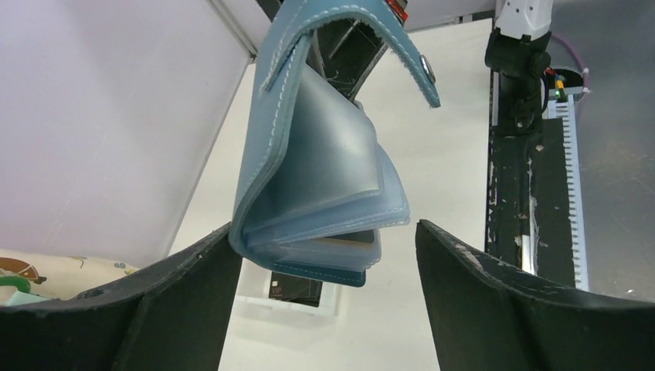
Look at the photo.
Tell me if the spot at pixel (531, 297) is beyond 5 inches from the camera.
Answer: No
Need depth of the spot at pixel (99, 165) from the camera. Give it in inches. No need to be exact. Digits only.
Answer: 27
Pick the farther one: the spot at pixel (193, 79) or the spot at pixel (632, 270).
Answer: spot at pixel (193, 79)
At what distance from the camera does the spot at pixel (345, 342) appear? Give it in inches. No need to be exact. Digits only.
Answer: 22
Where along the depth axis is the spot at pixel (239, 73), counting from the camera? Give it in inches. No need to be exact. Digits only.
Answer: 42
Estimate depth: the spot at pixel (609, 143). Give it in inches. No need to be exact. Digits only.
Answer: 21
